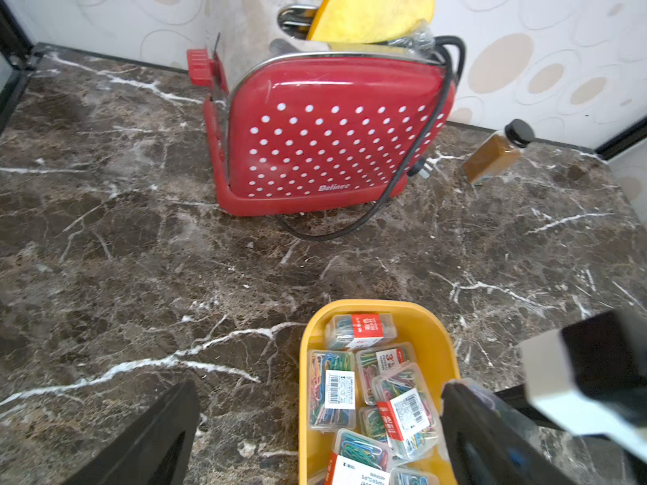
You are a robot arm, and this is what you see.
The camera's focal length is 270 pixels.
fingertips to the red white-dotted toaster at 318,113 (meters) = 0.208
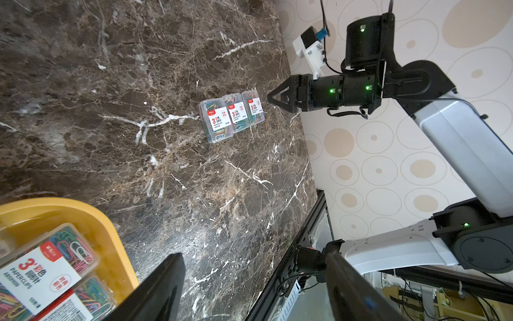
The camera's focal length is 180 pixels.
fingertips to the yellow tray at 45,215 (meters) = 0.215
